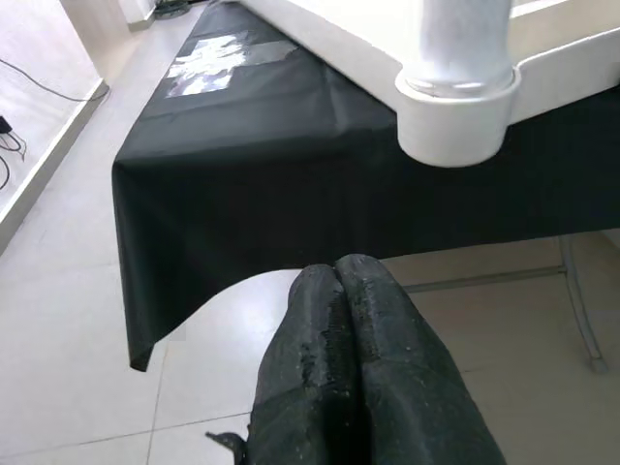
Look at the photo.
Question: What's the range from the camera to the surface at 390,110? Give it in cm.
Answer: About 28.3 cm

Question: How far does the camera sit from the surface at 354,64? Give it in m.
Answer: About 0.304 m

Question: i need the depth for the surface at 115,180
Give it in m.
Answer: About 0.297 m

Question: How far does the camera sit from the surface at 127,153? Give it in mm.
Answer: About 300 mm

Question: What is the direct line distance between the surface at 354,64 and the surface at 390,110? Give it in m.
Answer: About 0.053 m

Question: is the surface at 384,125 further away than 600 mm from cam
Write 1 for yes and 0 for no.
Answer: 0

